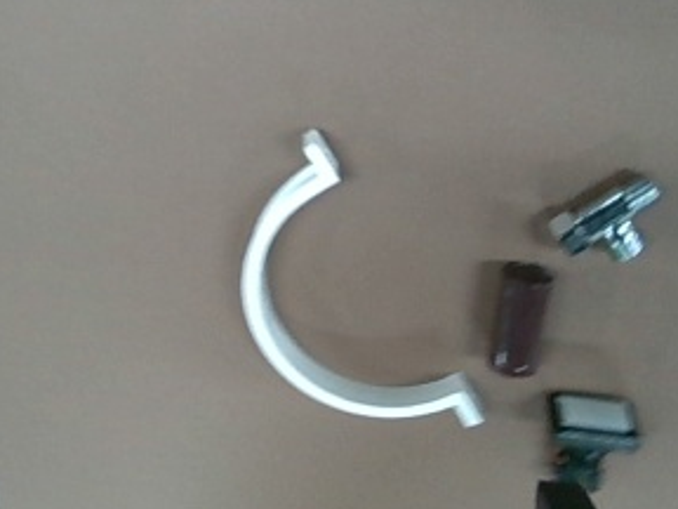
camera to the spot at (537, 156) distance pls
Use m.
Estimated at 0.506 m.
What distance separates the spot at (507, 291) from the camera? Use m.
Approximately 0.516 m.
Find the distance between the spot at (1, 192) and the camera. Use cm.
It's 53.5 cm away.
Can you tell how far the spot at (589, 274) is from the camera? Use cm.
Its depth is about 53.2 cm.
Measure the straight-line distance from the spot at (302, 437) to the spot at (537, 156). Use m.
Straight line: 0.232 m.
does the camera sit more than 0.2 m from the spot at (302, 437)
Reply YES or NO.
YES
